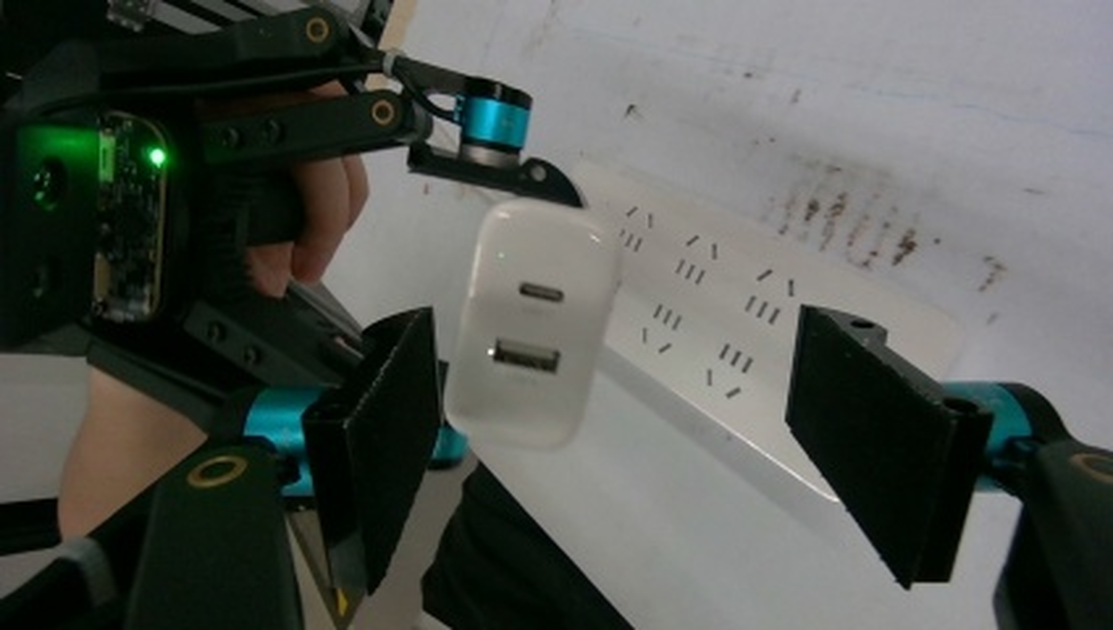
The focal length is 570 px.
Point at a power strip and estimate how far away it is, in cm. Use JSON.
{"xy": [720, 279], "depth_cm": 27.1}
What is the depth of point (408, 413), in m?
0.09
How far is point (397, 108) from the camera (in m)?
0.13
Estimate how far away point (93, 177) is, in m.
0.13
